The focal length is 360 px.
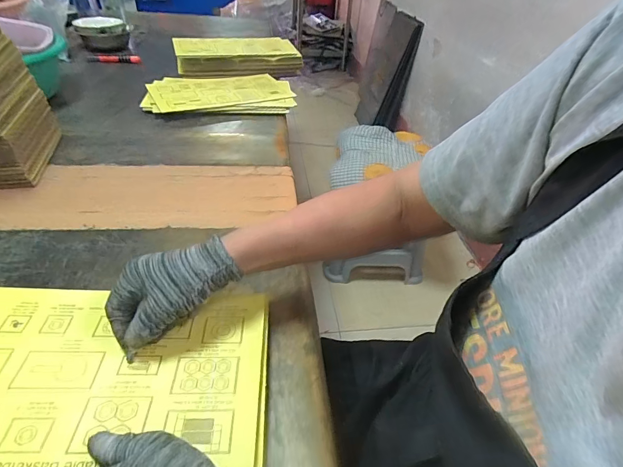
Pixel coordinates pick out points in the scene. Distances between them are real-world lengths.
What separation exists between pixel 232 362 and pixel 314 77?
272.9cm

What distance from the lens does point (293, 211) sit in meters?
0.365

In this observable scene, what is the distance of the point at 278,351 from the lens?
37.8 cm

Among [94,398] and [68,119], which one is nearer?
[94,398]

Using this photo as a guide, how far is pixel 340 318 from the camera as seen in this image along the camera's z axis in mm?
1175

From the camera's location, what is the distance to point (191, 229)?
50.1 centimetres

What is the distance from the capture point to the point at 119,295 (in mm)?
323

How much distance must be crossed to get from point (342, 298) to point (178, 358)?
89.5cm

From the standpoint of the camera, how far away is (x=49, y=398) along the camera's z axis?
29.9cm

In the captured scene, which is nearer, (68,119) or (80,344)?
(80,344)

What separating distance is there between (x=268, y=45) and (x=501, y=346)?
964mm

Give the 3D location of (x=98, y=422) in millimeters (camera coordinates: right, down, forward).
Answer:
(-171, 151, 290)

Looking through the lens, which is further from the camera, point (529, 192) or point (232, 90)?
point (232, 90)

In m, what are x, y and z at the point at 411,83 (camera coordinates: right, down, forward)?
(0.476, -0.720, 1.733)

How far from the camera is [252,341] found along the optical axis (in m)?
0.356

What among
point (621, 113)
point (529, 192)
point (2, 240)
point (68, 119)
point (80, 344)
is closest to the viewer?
point (621, 113)

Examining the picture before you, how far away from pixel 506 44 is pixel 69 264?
1.413 meters

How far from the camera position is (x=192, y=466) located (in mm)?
246

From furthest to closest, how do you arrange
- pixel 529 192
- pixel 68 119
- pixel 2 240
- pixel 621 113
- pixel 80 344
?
pixel 68 119 > pixel 2 240 > pixel 80 344 > pixel 529 192 > pixel 621 113

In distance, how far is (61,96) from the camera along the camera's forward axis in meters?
0.793

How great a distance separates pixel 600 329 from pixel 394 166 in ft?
3.113

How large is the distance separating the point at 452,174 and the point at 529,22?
1226mm

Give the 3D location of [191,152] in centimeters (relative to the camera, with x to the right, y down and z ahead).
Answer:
(-21.4, -14.6, 64.7)
